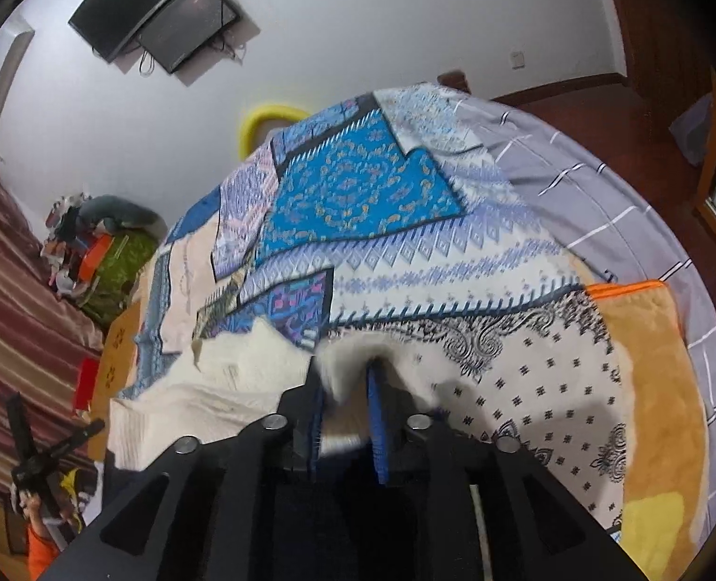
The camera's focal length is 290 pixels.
lens-to-sweater at pixel (219, 384) distance = 22 centimeters
the sweater at pixel (219, 384) to point (482, 433) straight line = 21 centimeters
viewer distance to point (158, 226) = 143 centimeters
point (348, 77) vs point (553, 301) farther = point (348, 77)
point (408, 102) camera depth = 43 centimeters
point (184, 117) range from camera = 100 centimeters
camera depth of point (482, 433) = 17 centimeters
point (218, 467) camera depth = 6 centimeters
